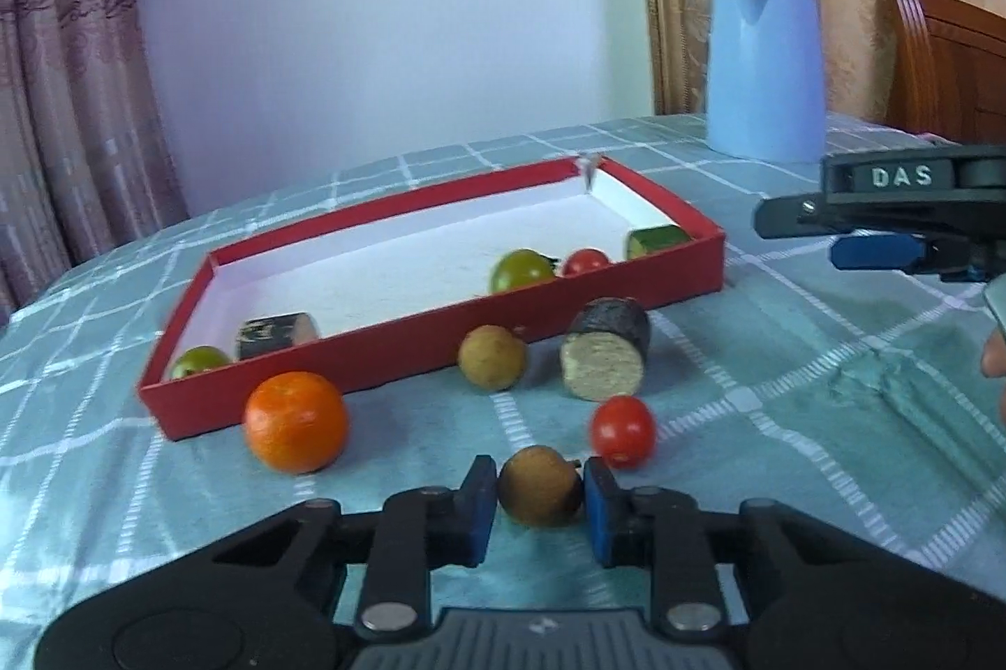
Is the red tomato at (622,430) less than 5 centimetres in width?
Yes.

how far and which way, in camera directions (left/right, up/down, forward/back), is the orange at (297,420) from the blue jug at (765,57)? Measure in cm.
32.6 left / 33.1 down / 27.7 back

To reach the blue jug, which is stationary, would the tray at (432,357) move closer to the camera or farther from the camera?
farther

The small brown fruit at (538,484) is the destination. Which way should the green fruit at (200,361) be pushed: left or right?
right

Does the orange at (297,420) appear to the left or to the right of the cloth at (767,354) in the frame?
left

